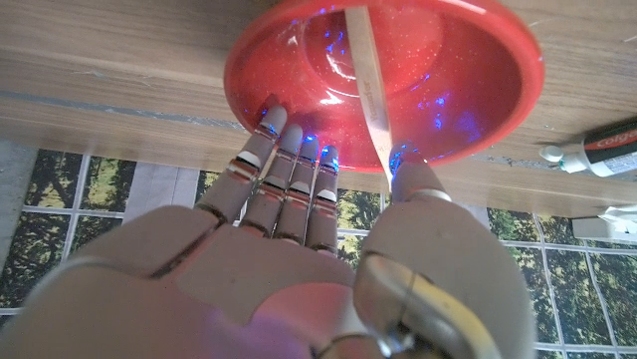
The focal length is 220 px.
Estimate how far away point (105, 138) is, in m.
0.389
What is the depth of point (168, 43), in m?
0.167
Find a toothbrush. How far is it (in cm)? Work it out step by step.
Location: (368, 85)
Opposite edges: (360, 99), (384, 95)
Apparent size = sqrt((384 - 360)^2 + (99 - 95)^2) = 24 px
Physical size ≈ 1.5 cm
Depth = focal length * physical size / apparent size = 220 * 1.5 / 24 = 13.8 cm
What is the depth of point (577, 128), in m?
0.206
